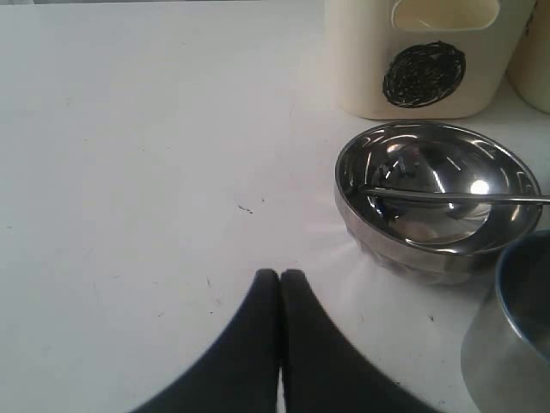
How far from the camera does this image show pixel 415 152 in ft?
0.929

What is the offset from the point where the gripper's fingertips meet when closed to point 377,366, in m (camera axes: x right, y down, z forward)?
(0.054, 0.063, 0.107)

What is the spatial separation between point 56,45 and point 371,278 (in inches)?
20.09

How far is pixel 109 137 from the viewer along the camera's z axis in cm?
39.4

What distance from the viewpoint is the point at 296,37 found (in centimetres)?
56.1

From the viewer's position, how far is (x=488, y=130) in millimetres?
389

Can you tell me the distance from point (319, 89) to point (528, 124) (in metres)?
0.202

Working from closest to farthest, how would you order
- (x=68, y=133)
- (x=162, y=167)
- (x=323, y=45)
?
(x=162, y=167) < (x=68, y=133) < (x=323, y=45)

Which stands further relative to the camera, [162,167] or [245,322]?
[162,167]

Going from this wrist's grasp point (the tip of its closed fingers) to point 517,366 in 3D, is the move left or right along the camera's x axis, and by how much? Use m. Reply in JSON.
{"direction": "right", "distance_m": 0.101}

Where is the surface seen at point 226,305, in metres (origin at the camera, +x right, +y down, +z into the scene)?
(-0.028, 0.071, 0.255)

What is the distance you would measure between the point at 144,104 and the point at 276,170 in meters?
0.175

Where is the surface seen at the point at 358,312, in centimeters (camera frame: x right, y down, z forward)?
(5.0, 7.4, 25.1)

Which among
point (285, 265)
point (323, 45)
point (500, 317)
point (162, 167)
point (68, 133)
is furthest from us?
point (323, 45)

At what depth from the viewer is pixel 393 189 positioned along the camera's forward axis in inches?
10.58

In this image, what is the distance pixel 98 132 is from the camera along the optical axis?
39.9 centimetres

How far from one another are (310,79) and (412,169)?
22.6cm

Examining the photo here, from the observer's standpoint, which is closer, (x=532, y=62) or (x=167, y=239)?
(x=167, y=239)

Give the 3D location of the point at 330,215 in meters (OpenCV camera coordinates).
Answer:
(0.042, 0.021, 0.311)

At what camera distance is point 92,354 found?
235mm

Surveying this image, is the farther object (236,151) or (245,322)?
(236,151)

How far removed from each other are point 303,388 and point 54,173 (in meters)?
0.347

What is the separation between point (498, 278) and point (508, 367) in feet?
0.130

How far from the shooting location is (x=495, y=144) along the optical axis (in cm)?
26.7

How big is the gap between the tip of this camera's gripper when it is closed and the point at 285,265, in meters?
0.160

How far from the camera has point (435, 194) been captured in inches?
10.39

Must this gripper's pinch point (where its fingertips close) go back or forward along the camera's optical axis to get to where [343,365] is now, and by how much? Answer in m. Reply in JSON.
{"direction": "back", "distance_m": 0.047}
